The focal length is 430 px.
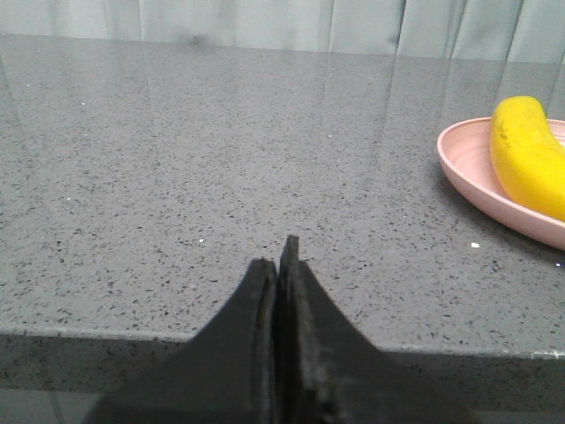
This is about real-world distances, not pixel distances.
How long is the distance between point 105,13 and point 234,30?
215 millimetres

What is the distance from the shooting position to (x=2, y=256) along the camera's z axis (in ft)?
0.750

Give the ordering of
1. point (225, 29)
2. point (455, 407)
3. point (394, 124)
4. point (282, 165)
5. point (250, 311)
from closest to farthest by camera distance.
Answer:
point (455, 407)
point (250, 311)
point (282, 165)
point (394, 124)
point (225, 29)

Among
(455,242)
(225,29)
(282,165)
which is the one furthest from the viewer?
(225,29)

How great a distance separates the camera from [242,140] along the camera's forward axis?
38.4 cm

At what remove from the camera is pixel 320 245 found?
0.249m

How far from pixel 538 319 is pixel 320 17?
2.059ft

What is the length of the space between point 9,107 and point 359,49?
0.533 metres

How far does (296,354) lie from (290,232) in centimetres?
17.9

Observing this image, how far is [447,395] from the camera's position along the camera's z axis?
0.627 feet

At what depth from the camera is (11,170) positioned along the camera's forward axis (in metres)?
0.317

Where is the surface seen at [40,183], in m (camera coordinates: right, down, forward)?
(-0.167, -0.006, 0.300)

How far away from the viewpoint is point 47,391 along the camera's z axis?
0.194m

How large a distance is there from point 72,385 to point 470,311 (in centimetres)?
18.4

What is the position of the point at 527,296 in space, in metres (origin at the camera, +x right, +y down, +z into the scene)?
(0.122, 0.052, 0.218)

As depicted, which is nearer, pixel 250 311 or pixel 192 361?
pixel 192 361

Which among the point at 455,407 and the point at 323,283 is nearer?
the point at 455,407

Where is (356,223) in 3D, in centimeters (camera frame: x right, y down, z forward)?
(4.6, 1.9, 27.1)

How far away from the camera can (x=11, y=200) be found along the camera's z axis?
27.8cm

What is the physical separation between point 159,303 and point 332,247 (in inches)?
3.88

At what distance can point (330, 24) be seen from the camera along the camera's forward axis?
2.384 feet

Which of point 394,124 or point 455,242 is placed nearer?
point 455,242

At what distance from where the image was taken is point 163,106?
45.8cm
